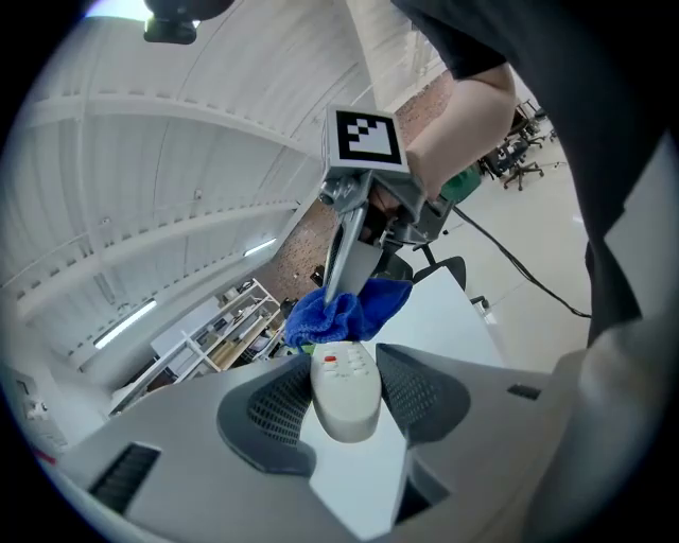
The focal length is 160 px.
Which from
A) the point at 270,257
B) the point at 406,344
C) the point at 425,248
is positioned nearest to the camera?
the point at 406,344

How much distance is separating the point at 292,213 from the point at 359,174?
5.12m

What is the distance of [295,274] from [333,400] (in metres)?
5.58

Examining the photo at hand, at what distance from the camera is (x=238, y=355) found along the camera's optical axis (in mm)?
2330

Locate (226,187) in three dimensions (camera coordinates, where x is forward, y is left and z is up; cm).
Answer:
(197.4, 175.9, 124.4)

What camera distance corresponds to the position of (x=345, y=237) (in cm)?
13.4

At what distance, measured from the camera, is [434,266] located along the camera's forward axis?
44.32 inches

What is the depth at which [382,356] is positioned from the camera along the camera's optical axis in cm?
8.6

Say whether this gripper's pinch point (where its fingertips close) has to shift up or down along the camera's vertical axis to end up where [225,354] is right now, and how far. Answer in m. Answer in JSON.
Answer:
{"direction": "down", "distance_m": 1.453}

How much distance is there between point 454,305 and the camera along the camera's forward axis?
0.40 meters

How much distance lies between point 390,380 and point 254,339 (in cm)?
342.1

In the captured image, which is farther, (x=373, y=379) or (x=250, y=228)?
(x=250, y=228)

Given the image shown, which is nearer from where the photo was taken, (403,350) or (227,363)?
(403,350)

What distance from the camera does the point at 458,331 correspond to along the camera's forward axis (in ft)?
1.07

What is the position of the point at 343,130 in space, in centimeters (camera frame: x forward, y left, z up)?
(10.1, -0.1, 10.7)

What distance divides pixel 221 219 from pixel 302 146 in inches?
71.76

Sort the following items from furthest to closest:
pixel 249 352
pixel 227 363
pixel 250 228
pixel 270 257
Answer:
pixel 270 257
pixel 250 228
pixel 249 352
pixel 227 363

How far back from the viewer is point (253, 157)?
1.95 meters

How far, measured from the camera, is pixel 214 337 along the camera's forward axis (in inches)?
95.34

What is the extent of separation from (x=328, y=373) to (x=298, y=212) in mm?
5027

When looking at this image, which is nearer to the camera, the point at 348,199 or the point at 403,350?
the point at 403,350

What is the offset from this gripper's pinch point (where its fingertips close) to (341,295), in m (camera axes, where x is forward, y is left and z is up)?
(0.025, 0.009, 0.030)

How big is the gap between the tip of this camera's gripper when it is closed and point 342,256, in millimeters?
68

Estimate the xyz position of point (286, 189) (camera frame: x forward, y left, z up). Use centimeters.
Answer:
(355.2, 133.7, 193.4)

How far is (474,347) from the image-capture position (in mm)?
264

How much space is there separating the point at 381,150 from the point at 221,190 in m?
2.82

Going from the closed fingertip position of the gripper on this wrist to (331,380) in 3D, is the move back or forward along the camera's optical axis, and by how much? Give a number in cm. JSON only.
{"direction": "back", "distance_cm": 3.3}
